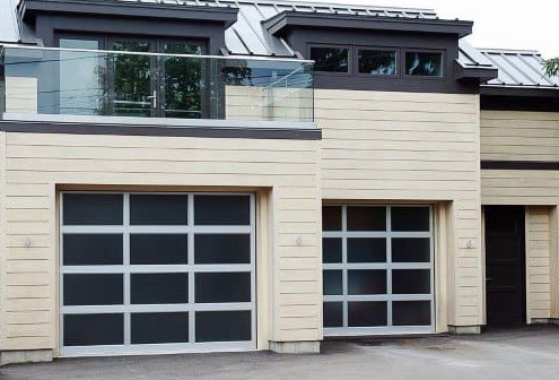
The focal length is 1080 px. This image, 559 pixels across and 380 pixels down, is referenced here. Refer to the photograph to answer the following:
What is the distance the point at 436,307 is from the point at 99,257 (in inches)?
268

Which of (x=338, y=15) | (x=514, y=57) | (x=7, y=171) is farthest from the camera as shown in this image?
(x=514, y=57)

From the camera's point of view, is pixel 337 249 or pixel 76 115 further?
pixel 337 249

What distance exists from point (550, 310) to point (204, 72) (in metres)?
9.49

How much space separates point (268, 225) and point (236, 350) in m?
2.00

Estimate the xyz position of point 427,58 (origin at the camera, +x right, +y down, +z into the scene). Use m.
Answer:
(2.76, -2.45, 20.00)

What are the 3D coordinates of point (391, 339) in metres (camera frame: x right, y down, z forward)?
(1.95, 2.61, 18.79)

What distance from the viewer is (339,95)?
19.3 metres

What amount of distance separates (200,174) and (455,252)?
18.8ft

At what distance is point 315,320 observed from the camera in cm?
1658

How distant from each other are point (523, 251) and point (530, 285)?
69 centimetres

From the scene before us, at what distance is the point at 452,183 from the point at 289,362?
5.84 meters

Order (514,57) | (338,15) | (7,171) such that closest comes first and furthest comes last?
(7,171) → (338,15) → (514,57)

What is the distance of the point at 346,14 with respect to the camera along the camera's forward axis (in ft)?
65.6

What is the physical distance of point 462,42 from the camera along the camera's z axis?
22297mm

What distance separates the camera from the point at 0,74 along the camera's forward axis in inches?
641

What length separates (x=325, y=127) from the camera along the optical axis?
19.2m

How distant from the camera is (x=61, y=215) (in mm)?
16144

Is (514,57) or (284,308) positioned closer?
(284,308)

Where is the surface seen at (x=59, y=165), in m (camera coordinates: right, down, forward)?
(-3.19, -0.35, 15.59)

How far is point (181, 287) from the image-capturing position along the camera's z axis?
16.7m

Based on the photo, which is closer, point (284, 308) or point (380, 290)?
point (284, 308)

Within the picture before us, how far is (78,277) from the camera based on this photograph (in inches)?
639
